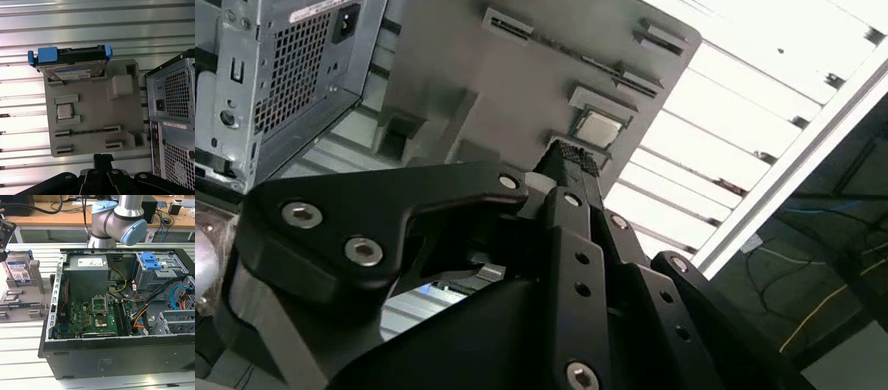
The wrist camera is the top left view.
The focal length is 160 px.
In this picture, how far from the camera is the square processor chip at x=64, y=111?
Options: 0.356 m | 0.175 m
0.356 m
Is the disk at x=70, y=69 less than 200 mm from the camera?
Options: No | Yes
No
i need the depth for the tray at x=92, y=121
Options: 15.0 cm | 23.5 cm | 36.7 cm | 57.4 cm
36.7 cm
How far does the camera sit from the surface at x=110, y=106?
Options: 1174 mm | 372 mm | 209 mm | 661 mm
372 mm
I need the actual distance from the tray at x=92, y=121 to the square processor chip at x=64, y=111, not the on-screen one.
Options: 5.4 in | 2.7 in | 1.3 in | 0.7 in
2.7 in
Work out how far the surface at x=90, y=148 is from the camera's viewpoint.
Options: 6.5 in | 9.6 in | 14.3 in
14.3 in
